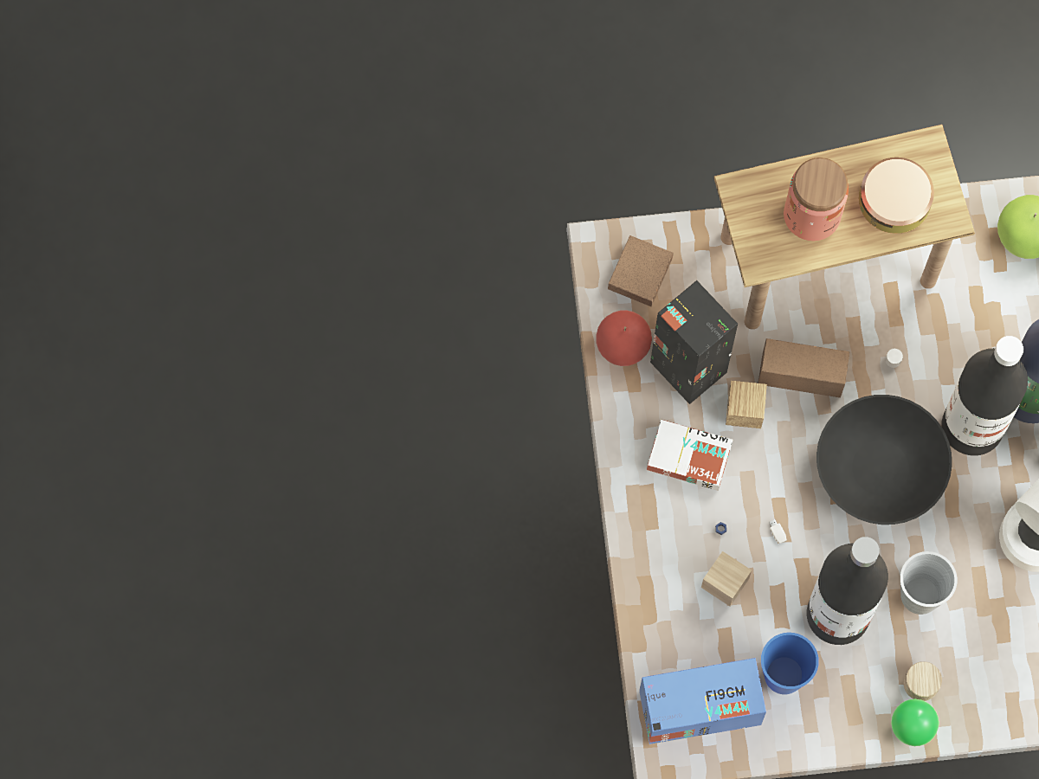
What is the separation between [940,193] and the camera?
3.944 meters

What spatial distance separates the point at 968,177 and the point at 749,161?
0.315 metres

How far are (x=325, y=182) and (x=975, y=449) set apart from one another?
1.200 metres

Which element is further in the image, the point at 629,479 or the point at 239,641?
the point at 239,641

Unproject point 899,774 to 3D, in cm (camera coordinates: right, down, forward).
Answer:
(51.6, 52.3, 457.0)

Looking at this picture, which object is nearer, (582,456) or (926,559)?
(926,559)

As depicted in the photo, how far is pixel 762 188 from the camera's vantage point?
3.943m

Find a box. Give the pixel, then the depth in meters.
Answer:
(702,701), 3.880 meters

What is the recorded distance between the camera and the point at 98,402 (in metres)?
4.717

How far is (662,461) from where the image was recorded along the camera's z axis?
402.1cm

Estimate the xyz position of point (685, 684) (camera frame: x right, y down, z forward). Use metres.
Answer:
(0.191, 0.340, 3.886)

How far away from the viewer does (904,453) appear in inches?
159.28

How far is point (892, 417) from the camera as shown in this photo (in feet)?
13.271

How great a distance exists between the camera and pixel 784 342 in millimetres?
4032

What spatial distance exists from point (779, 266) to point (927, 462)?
1.049 ft

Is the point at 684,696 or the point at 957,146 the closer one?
the point at 684,696

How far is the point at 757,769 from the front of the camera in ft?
12.908

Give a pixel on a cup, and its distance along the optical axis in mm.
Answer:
[926,582], 3999 mm

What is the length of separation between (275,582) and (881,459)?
993 mm
